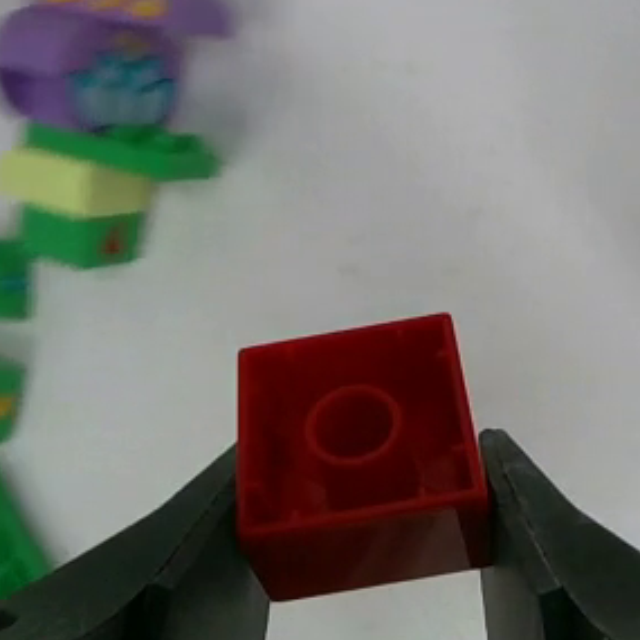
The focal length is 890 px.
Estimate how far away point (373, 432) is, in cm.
12.6
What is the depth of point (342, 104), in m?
0.312
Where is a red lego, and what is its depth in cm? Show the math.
Location: (358, 463)
Endpoints: (331, 333), (375, 585)
Apparent size = sqrt((375 - 331)**2 + (585 - 333)**2) = 256 px
Real size ~ 3.6 cm
Distance from the camera = focal length * real size / apparent size = 890 * 3.6 / 256 = 12.5 cm
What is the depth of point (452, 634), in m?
0.292
